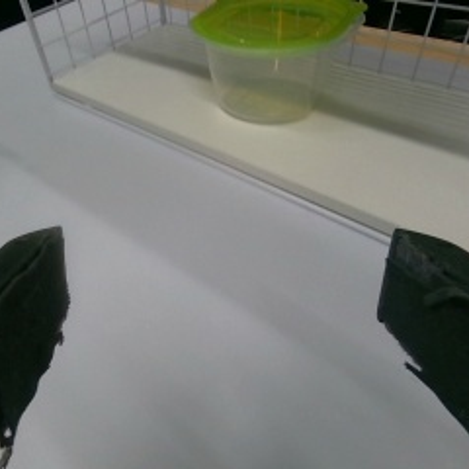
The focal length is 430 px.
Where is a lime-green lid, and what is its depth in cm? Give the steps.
Location: (266, 24)
Edge pixels: (192, 25), (352, 25)
Size in the image = 352 - 192 = 160 px
True size ≈ 10.0 cm
Depth = focal length · true size / size in the image = 430 · 10.0 / 160 = 26.9 cm
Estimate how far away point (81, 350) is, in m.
0.205
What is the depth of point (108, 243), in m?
0.254
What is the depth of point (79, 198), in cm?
28.7
